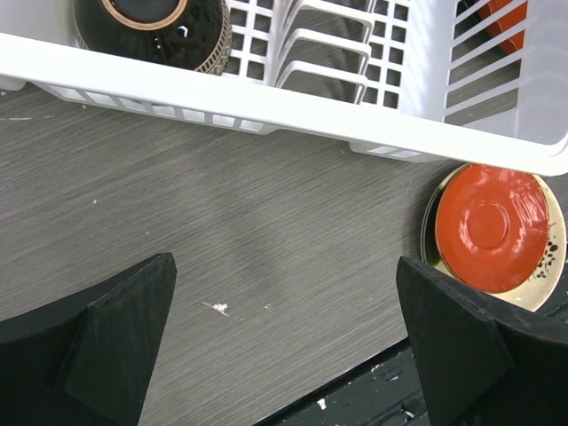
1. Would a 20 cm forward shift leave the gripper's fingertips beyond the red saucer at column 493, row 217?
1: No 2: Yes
2: Yes
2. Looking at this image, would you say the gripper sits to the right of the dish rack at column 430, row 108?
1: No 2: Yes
1: No
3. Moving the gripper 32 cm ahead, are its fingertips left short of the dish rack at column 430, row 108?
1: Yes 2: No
2: No
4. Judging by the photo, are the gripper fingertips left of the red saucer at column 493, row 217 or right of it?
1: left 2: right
1: left
